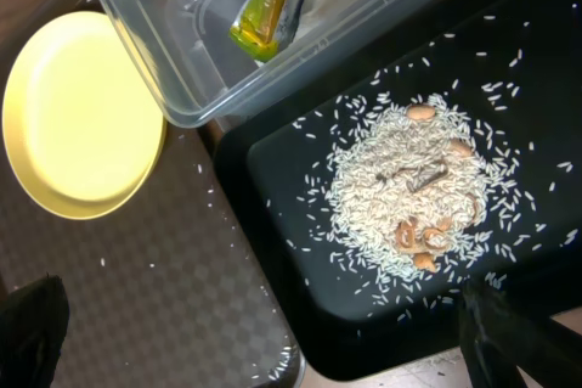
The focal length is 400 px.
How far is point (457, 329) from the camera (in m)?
0.250
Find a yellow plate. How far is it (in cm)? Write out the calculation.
Pixel: (83, 116)
Edges: (30, 40), (122, 203)
Apparent size = sqrt((122 - 30)**2 + (203 - 40)**2) = 187 px
True size ~ 18.1 cm
Distance from the camera = focal length * true size / apparent size = 400 * 18.1 / 187 = 38.7 cm
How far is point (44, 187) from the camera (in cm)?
38.1
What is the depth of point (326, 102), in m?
0.292
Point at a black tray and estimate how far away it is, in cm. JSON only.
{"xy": [566, 276], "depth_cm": 23.6}
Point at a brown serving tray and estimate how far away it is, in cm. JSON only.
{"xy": [178, 325], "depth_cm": 34.2}
